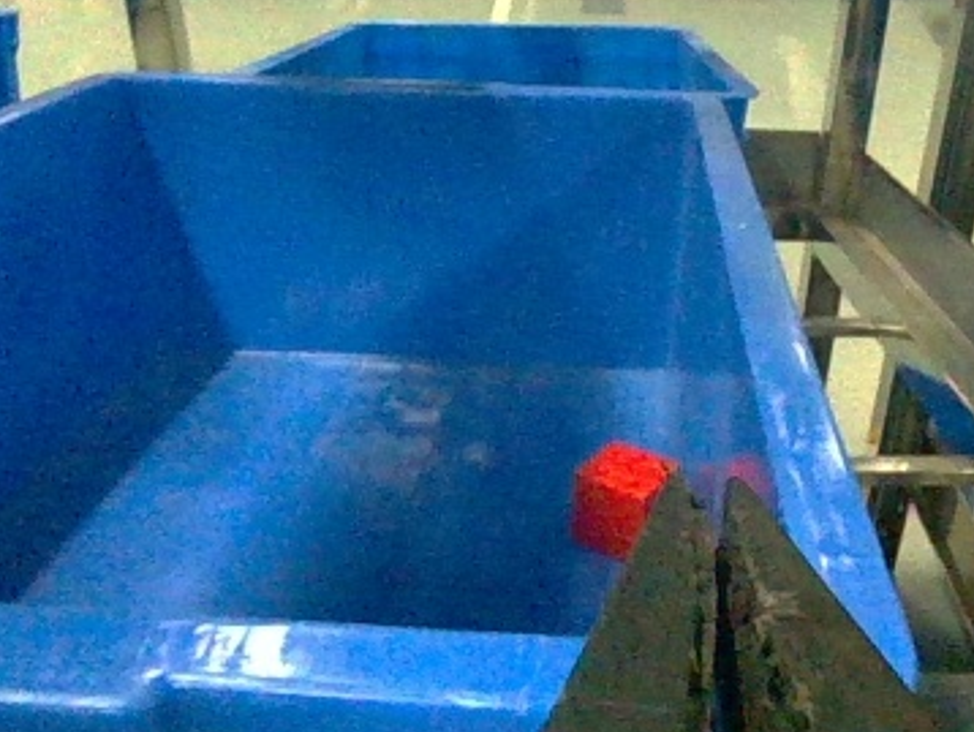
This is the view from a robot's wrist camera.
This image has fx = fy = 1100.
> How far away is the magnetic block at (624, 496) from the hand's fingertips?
Distance is 15.0 in.
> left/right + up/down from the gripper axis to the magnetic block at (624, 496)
It's 0.3 in to the left and 9.9 in down.
